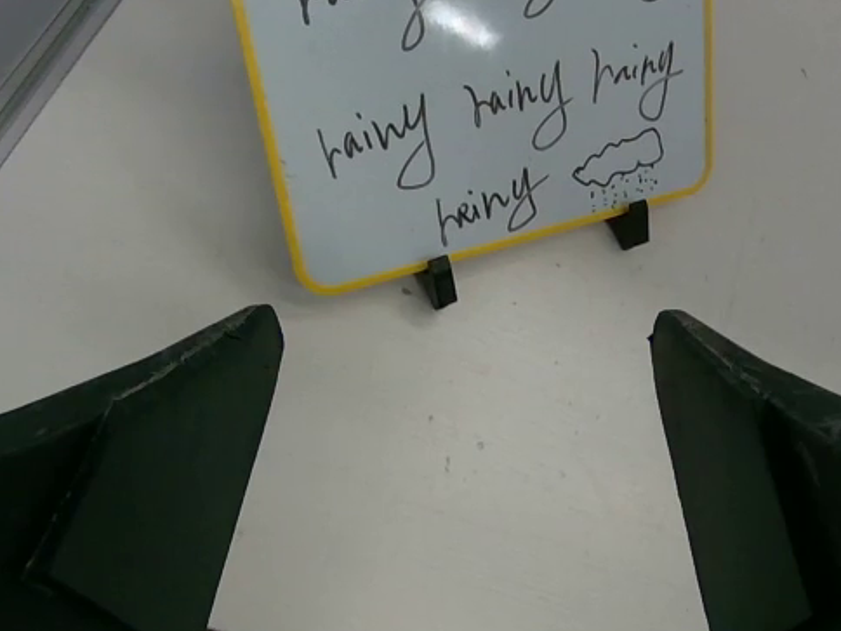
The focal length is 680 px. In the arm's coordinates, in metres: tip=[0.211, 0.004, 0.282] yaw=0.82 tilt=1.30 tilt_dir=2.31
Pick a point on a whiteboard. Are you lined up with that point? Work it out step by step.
Whiteboard: at (478, 58)
Where the gripper would land if lowered vertically: (349, 454)
Gap right in the picture ≈ 0.048 m
Gap up in the picture ≈ 0.211 m
Picture right, in the arm's axes = (cos(yaw), sin(yaw)) = (cos(0.82), sin(0.82)) = (0.682, 0.731)
Picture up, in the arm's axes = (-sin(yaw), cos(yaw)) = (-0.731, 0.682)
Move = gap right × picture right + gap up × picture up = 0.048 × (0.682, 0.731) + 0.211 × (-0.731, 0.682) = (-0.122, 0.179) m
New position = tip + move = (0.211, 0.004) + (-0.122, 0.179) = (0.089, 0.183) m
Length of the move = √((-0.122)² + 0.179²) = 0.217 m
Lined up (within 0.02 m)? 0.217 ≥ 0.02, so no
